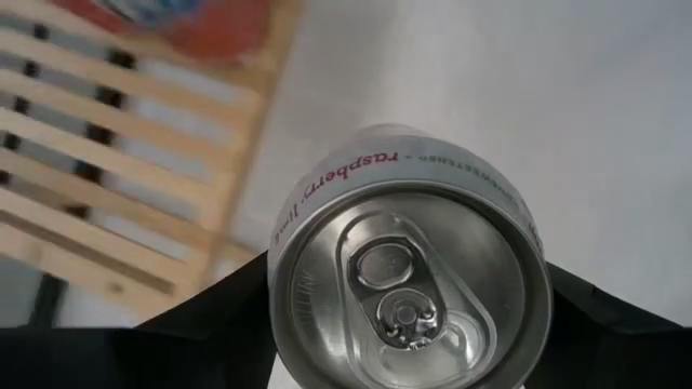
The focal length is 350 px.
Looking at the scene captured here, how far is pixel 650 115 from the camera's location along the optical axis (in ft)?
1.12

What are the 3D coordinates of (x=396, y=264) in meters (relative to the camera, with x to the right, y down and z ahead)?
(0.010, 0.014, 0.076)

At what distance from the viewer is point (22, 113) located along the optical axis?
250mm

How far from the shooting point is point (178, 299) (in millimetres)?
228

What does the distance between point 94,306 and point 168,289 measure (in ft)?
0.95

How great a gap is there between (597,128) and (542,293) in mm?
356

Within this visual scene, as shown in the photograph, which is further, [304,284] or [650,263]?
[650,263]

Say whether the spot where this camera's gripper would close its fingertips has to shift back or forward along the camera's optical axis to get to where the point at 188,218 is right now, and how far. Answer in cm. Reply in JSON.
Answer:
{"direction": "forward", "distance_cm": 11.9}

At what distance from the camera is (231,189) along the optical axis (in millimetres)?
227

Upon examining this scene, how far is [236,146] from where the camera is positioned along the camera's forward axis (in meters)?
0.23

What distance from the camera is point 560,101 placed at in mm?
353

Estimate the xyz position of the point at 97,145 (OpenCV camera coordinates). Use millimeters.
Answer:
(-173, -36, 239)

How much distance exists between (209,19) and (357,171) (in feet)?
0.50

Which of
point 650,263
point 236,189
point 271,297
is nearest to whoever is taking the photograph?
point 271,297

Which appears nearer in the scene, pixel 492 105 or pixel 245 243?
pixel 492 105

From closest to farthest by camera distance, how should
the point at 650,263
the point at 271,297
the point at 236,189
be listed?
the point at 271,297
the point at 236,189
the point at 650,263

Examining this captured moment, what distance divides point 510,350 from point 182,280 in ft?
0.69

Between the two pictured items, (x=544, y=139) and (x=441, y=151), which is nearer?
(x=441, y=151)

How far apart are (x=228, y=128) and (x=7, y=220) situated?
0.18 meters

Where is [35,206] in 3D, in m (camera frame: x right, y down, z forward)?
(-0.225, 0.006, 0.247)

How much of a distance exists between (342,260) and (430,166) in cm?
2.8

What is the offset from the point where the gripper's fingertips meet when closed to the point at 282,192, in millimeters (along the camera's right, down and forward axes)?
(-85, -25, 287)

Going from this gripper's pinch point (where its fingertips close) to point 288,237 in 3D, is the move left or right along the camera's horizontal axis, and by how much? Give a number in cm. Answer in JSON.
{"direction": "left", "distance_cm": 2.3}

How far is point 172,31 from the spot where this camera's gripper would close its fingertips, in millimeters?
158

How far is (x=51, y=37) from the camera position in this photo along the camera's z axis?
24.6 centimetres

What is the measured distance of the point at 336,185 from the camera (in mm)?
78

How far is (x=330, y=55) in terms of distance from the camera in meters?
0.39
